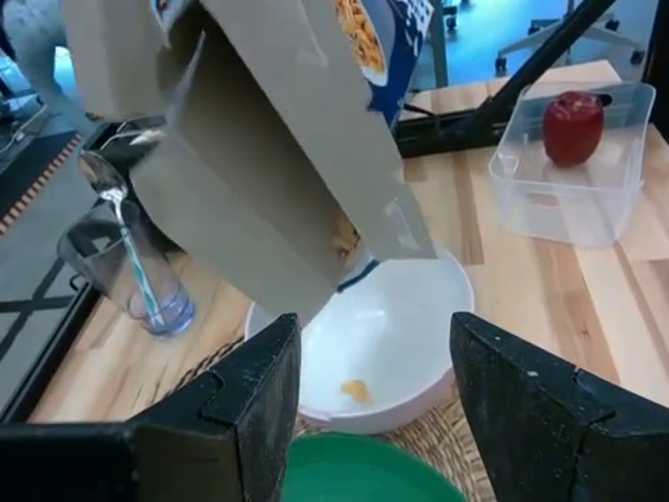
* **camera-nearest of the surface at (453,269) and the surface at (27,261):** the surface at (453,269)
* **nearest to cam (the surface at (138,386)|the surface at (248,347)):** the surface at (248,347)
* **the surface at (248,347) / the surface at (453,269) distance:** 31 centimetres
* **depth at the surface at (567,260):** 46 centimetres
